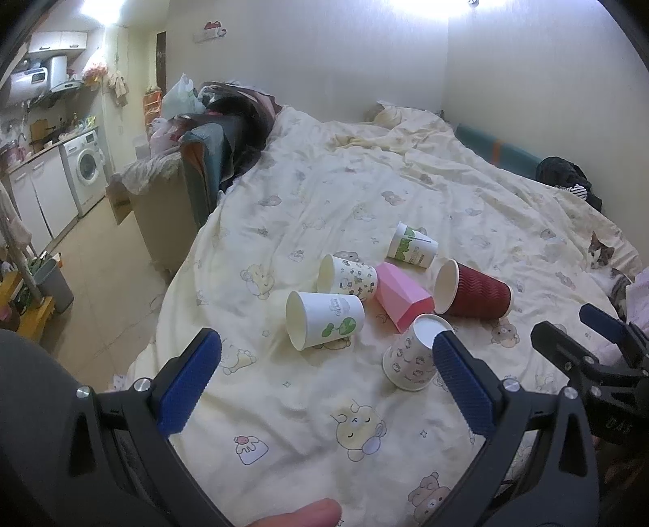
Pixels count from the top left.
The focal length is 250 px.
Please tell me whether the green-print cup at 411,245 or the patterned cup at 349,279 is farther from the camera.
The green-print cup is more distant.

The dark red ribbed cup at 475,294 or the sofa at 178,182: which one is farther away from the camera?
The sofa lies farther out.

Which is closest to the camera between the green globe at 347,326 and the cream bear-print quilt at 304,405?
The cream bear-print quilt is nearer the lens.

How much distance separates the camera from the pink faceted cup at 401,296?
31.1 cm.

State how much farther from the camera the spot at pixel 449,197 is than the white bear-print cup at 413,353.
42.3 cm, approximately.

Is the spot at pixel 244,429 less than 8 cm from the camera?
No

